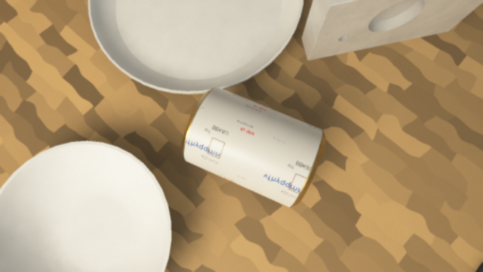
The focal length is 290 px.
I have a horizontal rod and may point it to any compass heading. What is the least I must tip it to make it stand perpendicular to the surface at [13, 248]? 45 deg.
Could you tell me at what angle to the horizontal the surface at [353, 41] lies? 90 deg.
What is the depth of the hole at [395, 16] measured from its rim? 11 mm.
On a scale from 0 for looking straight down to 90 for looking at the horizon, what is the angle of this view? 12 deg.
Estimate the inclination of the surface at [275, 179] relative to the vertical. 53 deg.
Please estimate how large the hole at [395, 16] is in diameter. 47 mm.
